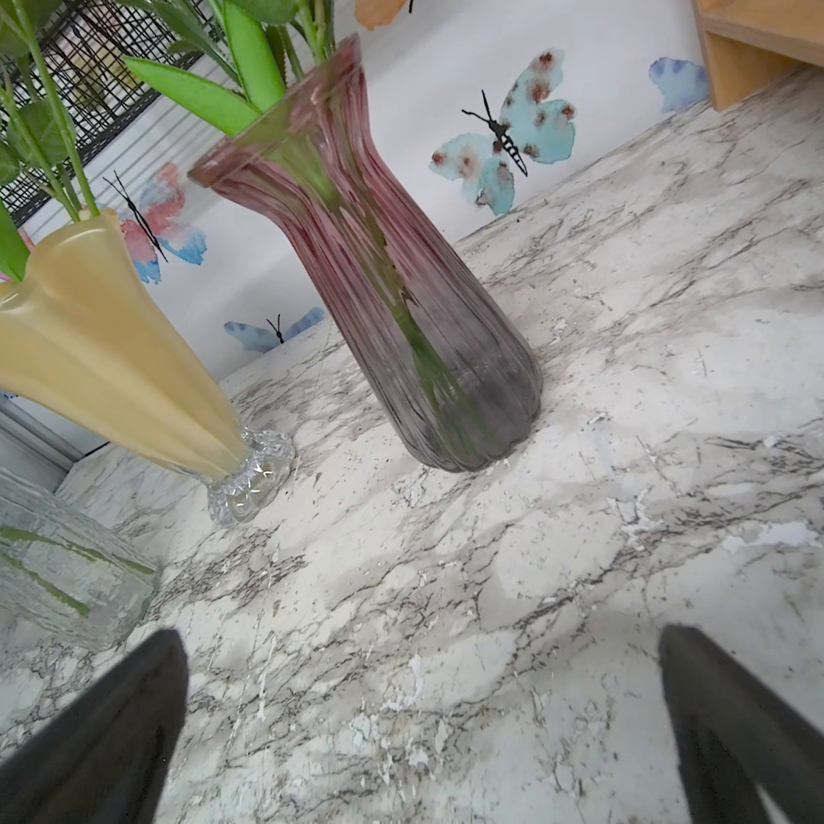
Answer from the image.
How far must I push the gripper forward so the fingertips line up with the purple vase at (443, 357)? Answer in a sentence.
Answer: The approach depth from the fingertips to the purple vase at (443, 357) is about 0.181 m.
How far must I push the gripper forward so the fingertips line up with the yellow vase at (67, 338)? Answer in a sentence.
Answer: The approach depth from the fingertips to the yellow vase at (67, 338) is about 0.212 m.
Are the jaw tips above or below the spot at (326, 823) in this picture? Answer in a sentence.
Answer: The jaw tips appear above the spot at (326, 823) in the picture.
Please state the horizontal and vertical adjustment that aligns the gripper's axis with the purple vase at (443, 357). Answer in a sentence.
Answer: Aligning the claw with the purple vase at (443, 357) in gripper coordinates takes 0.016 m to the right and 0.020 m down.
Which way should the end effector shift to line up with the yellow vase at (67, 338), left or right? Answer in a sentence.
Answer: To reach the yellow vase at (67, 338), the hand has to go left.
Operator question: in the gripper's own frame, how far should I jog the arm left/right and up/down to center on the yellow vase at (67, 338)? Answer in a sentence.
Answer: In the gripper frame, pointing the fingers straight at the yellow vase at (67, 338) calls for a shift of 0.211 m to the left and 0.024 m down.
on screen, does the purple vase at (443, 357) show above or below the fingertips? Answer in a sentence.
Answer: The purple vase at (443, 357) appears above the fingertips in the camera image.
